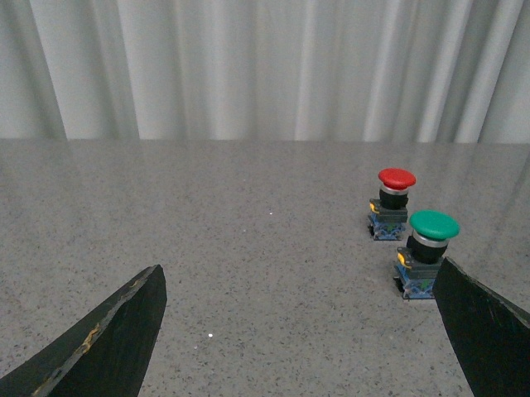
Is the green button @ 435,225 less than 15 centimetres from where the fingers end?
nope
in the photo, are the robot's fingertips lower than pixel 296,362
Nope.
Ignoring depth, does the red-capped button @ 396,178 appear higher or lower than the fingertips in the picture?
In the picture, the red-capped button @ 396,178 appears higher than the fingertips.
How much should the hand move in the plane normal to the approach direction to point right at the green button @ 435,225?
In the gripper's own frame, pointing the fingers straight at the green button @ 435,225 calls for a shift of 13.1 centimetres to the right and 8.1 centimetres down.
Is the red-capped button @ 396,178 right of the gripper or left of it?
For the red-capped button @ 396,178, it's right.
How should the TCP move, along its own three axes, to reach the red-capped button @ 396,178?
The gripper should go 12.9 centimetres to the right, 8.0 centimetres down and 23.4 centimetres forward.
